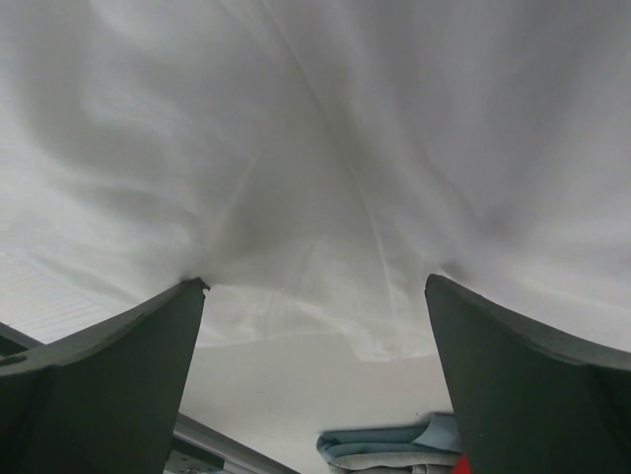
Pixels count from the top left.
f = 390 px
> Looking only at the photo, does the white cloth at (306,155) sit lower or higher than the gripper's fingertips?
higher
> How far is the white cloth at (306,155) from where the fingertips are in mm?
54
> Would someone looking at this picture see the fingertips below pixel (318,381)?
no
